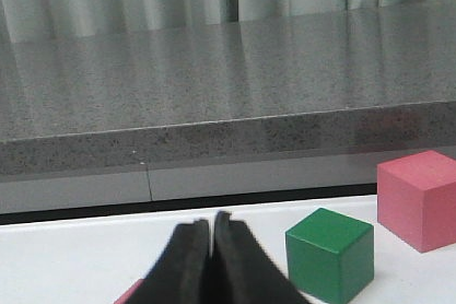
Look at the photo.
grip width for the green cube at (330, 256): 0.06 metres
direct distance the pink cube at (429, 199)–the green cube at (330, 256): 0.11 metres
